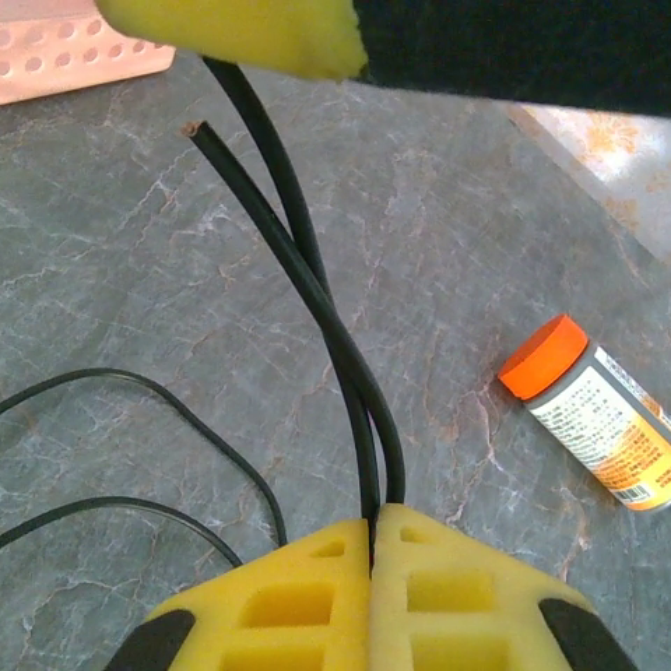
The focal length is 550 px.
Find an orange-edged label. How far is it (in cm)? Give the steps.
Location: (633, 460)
Opposite edges: (589, 469), (642, 416)
Size in the image = √((642 − 589)² + (469 − 416)²) = 75 px
True size ≈ 4.0 cm
Distance from the camera = focal length × true size / size in the image = 550 × 4.0 / 75 = 29.3 cm
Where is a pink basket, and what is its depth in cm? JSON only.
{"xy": [3, 52], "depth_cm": 23.1}
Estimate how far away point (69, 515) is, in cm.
18.4
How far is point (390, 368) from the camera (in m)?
0.287
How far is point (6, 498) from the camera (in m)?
0.179
